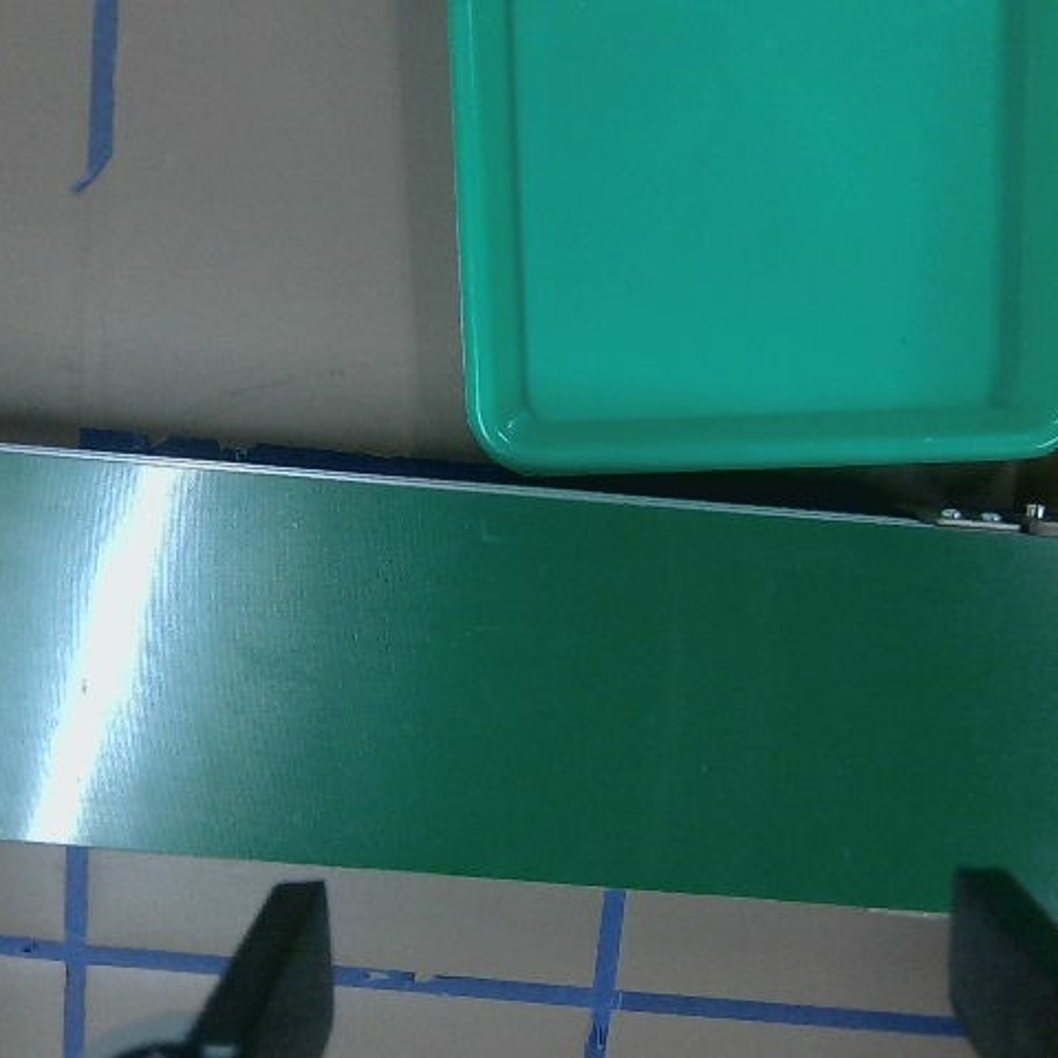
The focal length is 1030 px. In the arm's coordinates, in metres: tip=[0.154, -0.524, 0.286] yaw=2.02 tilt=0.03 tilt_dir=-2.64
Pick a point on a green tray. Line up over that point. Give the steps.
Green tray: pixel (776, 232)
Spot straight below the gripper: (593, 636)
Error right in the image ≈ 0.080 m
Error up in the image ≈ 0.155 m
Image right, in the arm's axes = (cos(yaw), sin(yaw)) = (cos(2.02), sin(2.02)) = (-0.434, 0.901)
Image up, in the arm's axes = (-sin(yaw), cos(yaw)) = (-0.901, -0.434)
Move = error right · image right + error up · image up = 0.080 · (-0.434, 0.901) + 0.155 · (-0.901, -0.434) = (-0.174, 0.005) m
New position = tip + move = (0.154, -0.524) + (-0.174, 0.005) = (-0.020, -0.519) m
Length of the move = √((-0.174)² + 0.005²) = 0.174 m
Lined up before moving (within 0.02 m)? 0.174 ≥ 0.02, so no
